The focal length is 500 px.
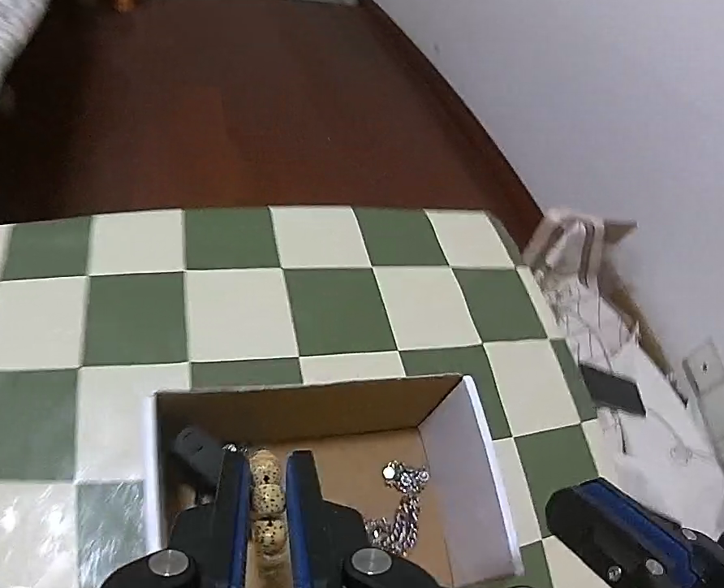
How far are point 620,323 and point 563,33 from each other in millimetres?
682

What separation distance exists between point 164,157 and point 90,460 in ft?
3.18

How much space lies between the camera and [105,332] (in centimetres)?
30.4

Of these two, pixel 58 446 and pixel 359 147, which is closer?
pixel 58 446

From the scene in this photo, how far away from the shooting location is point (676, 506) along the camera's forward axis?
0.56 m

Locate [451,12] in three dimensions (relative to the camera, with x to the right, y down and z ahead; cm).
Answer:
(33.0, -91.0, 142.7)

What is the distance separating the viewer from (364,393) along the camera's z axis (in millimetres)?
267

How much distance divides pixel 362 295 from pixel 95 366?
7.99 inches

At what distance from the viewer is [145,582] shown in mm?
59

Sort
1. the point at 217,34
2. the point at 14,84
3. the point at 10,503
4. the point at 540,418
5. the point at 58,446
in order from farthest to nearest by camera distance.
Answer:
1. the point at 217,34
2. the point at 14,84
3. the point at 540,418
4. the point at 58,446
5. the point at 10,503

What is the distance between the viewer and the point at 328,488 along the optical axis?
0.929 feet

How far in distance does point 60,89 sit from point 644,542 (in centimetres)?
155.5

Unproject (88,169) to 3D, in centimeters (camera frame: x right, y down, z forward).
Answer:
(-60.5, -29.8, 98.6)

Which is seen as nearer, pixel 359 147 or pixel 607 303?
pixel 607 303

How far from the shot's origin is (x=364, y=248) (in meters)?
0.42

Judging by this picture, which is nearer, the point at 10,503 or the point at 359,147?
the point at 10,503

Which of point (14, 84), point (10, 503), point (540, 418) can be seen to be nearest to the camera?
point (10, 503)

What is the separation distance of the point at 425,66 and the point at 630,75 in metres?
0.90

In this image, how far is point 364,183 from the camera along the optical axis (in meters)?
1.19

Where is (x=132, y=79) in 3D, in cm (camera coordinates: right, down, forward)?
(-64.2, -65.2, 126.1)

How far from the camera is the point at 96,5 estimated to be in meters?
1.59

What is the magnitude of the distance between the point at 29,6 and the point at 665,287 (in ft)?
4.37

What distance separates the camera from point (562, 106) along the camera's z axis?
107.2cm
